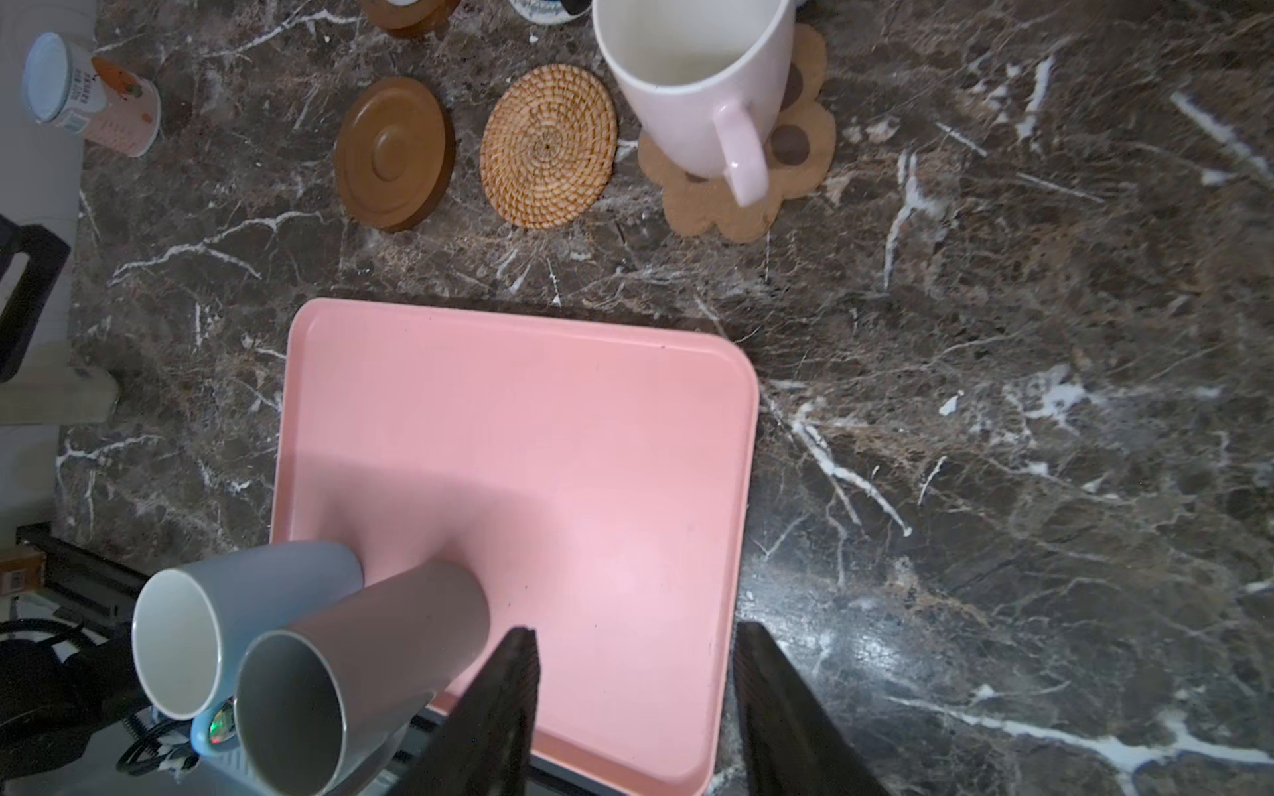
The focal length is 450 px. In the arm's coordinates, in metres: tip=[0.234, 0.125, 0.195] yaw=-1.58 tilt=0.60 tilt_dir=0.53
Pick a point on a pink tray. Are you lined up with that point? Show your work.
Pink tray: at (537, 449)
Going straight down, the gripper lands at: (733, 497)
Gap right in the picture ≈ -0.133 m
Gap up in the picture ≈ 0.024 m
Picture right, in the arm's axes = (cos(yaw), sin(yaw)) = (cos(-1.58), sin(-1.58)) = (-0.009, -1.000)
Picture up, in the arm's axes = (-sin(yaw), cos(yaw)) = (1.000, -0.009)
Move = gap right * picture right + gap up * picture up = -0.133 * (-0.009, -1.000) + 0.024 * (1.000, -0.009) = (0.025, 0.133) m
Target = tip + move = (0.234, 0.125) + (0.025, 0.133) = (0.259, 0.258) m
Length of the move = sqrt(0.025^2 + 0.133^2) = 0.135 m
Lined up (within 0.02 m)? 0.135 >= 0.02, so no
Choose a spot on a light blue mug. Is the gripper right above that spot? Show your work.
Light blue mug: at (210, 603)
Going straight down, the gripper lands at: (733, 497)
Gap right in the picture ≈ -0.288 m
Gap up in the picture ≈ -0.056 m
Picture right, in the arm's axes = (cos(yaw), sin(yaw)) = (cos(-1.58), sin(-1.58)) = (-0.009, -1.000)
Picture up, in the arm's axes = (-sin(yaw), cos(yaw)) = (1.000, -0.009)
Move = gap right * picture right + gap up * picture up = -0.288 * (-0.009, -1.000) + (-0.056) * (1.000, -0.009) = (-0.053, 0.289) m
Target = tip + move = (0.234, 0.125) + (-0.053, 0.289) = (0.181, 0.414) m
Length of the move = sqrt((-0.053)^2 + 0.289^2) = 0.294 m
Lined up (within 0.02 m)? 0.294 >= 0.02, so no
